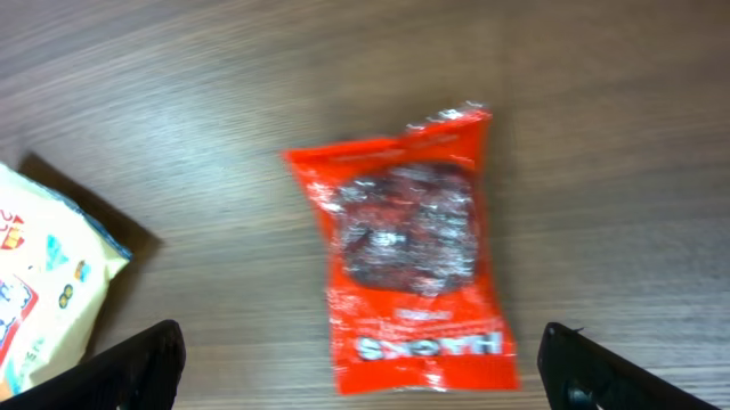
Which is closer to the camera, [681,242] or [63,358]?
[681,242]

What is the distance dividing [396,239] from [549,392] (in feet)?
0.402

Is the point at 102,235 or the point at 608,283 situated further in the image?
the point at 102,235

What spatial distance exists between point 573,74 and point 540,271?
0.376 ft

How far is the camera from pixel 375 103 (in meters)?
0.226

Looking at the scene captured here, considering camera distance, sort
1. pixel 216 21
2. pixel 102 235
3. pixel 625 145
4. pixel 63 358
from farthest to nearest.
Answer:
1. pixel 63 358
2. pixel 102 235
3. pixel 216 21
4. pixel 625 145

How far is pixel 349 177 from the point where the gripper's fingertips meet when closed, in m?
0.122

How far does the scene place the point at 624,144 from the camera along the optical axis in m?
0.202

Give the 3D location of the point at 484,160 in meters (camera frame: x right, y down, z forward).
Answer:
(0.072, -0.026, 0.219)

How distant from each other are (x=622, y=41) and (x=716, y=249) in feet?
0.413

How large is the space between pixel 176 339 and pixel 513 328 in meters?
0.205

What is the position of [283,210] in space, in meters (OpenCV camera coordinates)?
(-0.053, 0.004, 0.250)

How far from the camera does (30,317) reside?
0.280 meters

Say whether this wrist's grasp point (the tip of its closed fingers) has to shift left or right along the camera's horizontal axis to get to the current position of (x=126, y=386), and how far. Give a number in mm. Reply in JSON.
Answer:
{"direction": "left", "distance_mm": 46}

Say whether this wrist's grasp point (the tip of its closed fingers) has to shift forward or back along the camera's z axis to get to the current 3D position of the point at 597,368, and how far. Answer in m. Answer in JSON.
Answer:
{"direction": "back", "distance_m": 0.022}

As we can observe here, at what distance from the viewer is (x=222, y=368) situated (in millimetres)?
284

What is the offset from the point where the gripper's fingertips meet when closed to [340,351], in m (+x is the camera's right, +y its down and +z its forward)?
(-0.013, 0.059, 0.141)

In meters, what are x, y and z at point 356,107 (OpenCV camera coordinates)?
(-0.003, -0.060, 0.229)

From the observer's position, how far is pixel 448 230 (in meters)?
0.203

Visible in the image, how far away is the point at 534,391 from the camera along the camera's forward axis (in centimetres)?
23.7

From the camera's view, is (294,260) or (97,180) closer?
(294,260)

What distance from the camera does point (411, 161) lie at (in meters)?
0.202

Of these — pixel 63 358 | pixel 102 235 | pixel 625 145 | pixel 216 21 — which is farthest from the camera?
pixel 63 358

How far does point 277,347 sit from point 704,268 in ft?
0.887

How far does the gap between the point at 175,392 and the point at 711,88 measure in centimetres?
27.0

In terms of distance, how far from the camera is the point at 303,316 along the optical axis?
0.261 m

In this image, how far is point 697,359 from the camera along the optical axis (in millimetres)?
214
